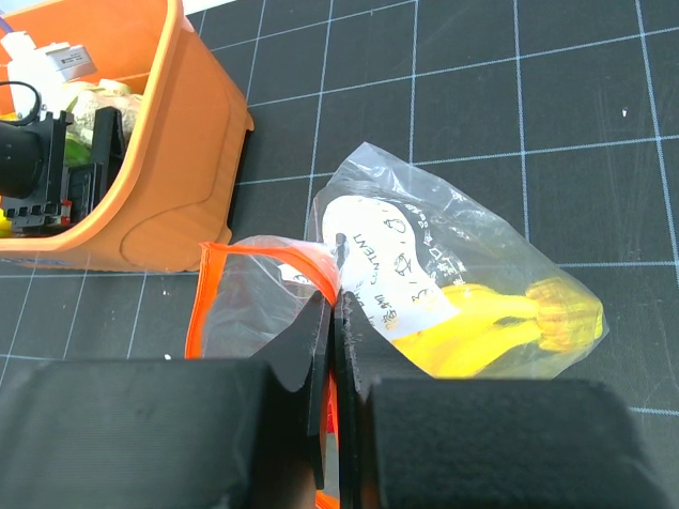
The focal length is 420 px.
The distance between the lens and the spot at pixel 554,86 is 15.3 in.
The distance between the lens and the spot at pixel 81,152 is 13.9 in.
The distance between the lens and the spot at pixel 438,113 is 16.6 in.
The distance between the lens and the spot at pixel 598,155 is 14.0 in.
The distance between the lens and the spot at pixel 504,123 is 15.5 in.
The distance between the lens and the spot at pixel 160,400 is 1.4 in.
